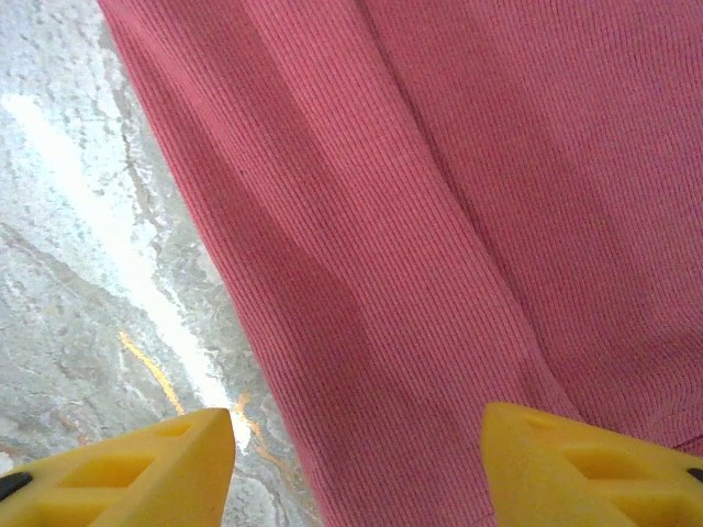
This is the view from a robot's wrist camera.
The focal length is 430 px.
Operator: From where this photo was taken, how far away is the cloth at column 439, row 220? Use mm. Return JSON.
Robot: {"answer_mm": 123}
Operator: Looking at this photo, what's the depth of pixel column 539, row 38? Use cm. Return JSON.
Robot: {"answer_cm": 12.9}
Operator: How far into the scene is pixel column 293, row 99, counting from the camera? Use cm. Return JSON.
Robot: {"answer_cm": 12.1}
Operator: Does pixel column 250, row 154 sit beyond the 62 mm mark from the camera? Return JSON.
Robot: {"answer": true}
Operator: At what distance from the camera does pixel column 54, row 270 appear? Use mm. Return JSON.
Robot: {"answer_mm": 126}
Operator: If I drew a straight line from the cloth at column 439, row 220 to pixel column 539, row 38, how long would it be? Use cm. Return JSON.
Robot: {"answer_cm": 6.4}
